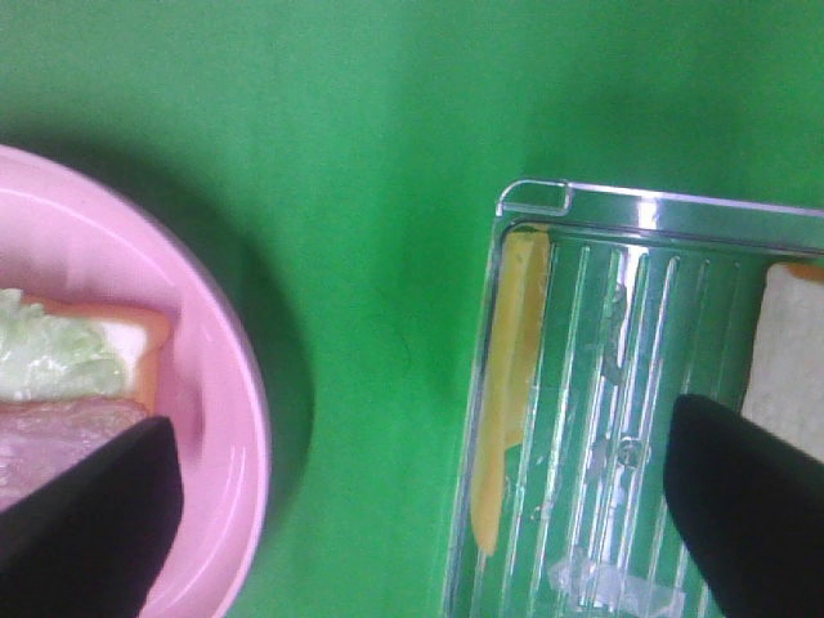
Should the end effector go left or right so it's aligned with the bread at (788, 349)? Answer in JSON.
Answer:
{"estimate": "right"}
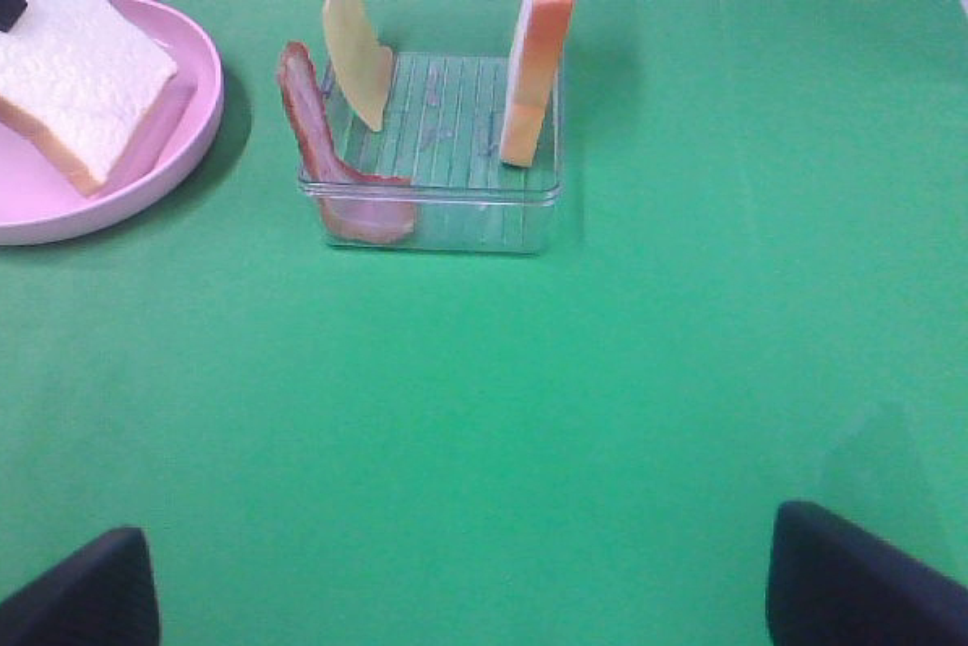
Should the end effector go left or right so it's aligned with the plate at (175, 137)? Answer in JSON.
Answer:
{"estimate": "left"}
